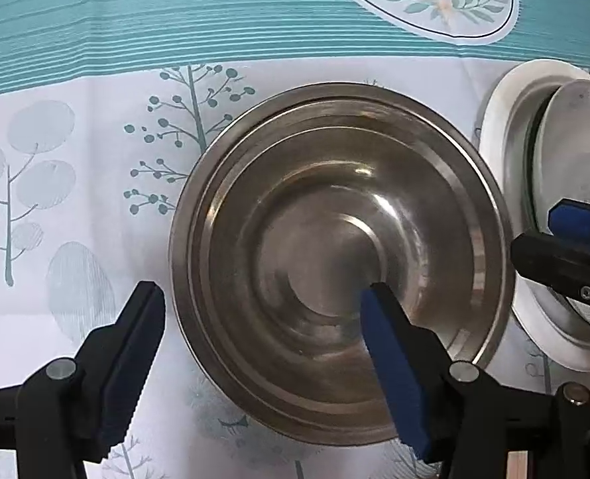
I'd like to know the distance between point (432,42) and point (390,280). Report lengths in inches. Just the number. 6.4
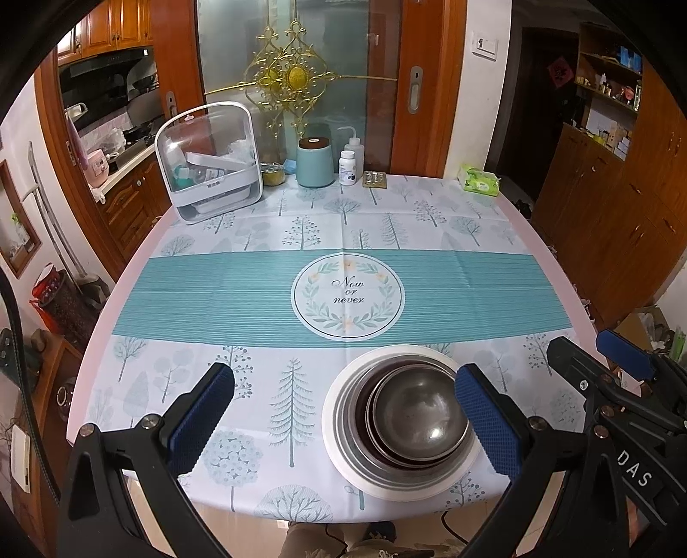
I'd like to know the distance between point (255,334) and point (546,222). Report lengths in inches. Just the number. 94.2
